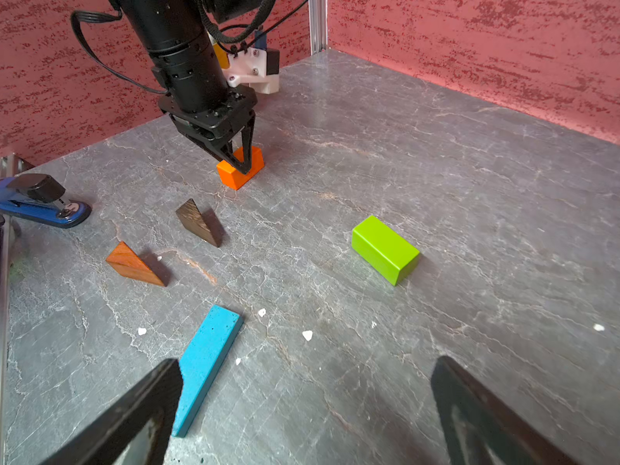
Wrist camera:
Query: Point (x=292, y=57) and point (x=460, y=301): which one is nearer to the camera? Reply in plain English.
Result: Of point (x=292, y=57) and point (x=460, y=301), nearest the camera position is point (x=460, y=301).
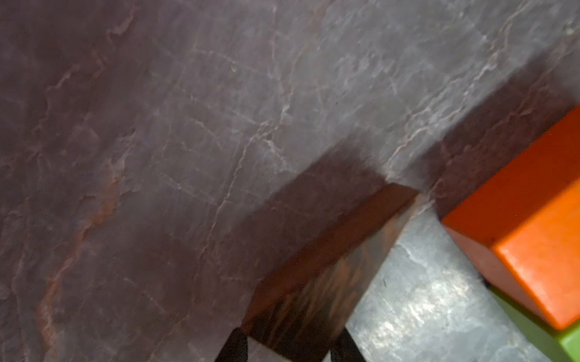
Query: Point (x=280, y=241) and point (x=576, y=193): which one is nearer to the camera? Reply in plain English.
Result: Of point (x=280, y=241) and point (x=576, y=193), nearest the camera position is point (x=576, y=193).
